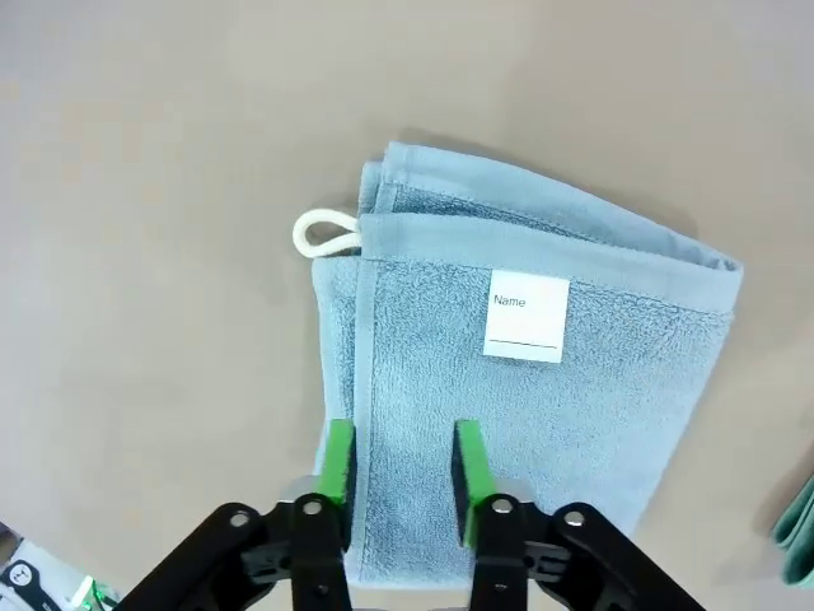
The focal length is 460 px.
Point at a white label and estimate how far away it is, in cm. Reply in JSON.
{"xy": [527, 316], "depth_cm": 18.1}
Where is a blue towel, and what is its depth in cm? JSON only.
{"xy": [528, 382], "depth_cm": 18.4}
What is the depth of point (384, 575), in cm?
20.2
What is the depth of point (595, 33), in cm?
15.5
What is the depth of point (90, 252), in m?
0.204
